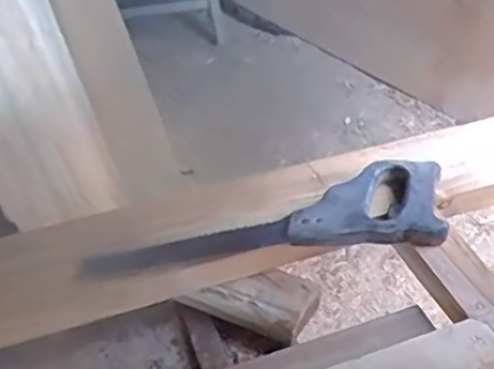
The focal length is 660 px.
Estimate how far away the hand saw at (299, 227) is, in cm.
63.8
